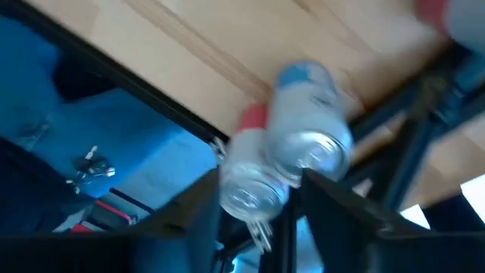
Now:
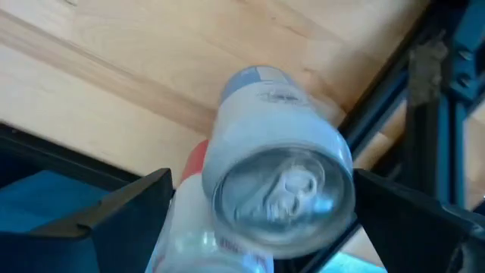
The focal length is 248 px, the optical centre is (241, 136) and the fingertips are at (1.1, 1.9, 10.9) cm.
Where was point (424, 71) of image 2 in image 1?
[425, 96]
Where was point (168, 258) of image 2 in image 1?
[231, 173]
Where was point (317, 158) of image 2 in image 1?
[330, 140]
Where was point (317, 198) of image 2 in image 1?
[326, 162]
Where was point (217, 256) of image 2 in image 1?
[260, 178]
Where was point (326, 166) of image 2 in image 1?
[334, 145]
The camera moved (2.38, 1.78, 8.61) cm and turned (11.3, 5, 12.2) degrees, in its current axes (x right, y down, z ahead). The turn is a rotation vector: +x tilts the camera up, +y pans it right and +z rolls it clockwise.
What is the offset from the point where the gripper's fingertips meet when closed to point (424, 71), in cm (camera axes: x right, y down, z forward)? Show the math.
Match in image 1: (425, 96)
Lens distortion: small
Corrected for the turn = (425, 96) rotated by (-11.3, -5, -12.2) degrees = (383, 113)
Disparity in y = 113 − 71 = 42 px
Pixels from centre = 113 − 136 = -23 px
Depth = (focal length × move down − pixels from centre × move ahead) ÷ disparity = (248 × 1.78 − (-23) × 8.61) ÷ 42 = (441.44 − (-198.03)) ÷ 42 = 639.47 ÷ 42 = 15.2 cm
Right of the camera ≈ 11.4 cm
Down from the camera ≈ -4.0 cm
From the fingertips = (right, down, depth) − fingertips = (11.4, -4.0, 15.2) − (1.1, 1.9, 10.9) = (10.3, -5.9, 4.3) cm
Between the fingers? no
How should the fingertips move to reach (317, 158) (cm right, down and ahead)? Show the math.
Match in image 1: (330, 140)
Lens distortion: small
Corrected for the turn = (330, 140) rotated by (-11.3, -5, -12.2) degrees = (312, 172)
Disparity in y = 172 − 158 = 14 px
Pixels from centre = 172 − 136 = 36 px
Depth = (focal length × move down − pixels from centre × move ahead) ÷ disparity = (248 × 1.78 − 36 × 8.61) ÷ 14 = (441.44 − 309.96) ÷ 14 = 131.48 ÷ 14 = 9.4 cm
Right of the camera = (x − centre x) × depth ÷ focal length = (317 − 241) × 9.4 ÷ 248 = 2.9 cm
Down from the camera = (y − centre y) × depth ÷ focal length = (158 − 136) × 9.4 ÷ 248 = 0.8 cm
From the fingertips = (right, down, depth) − fingertips = (2.9, 0.8, 9.4) − (1.1, 1.9, 10.9) = (1.8, -1.1, -1.5) cm
Between the fingers? maybe
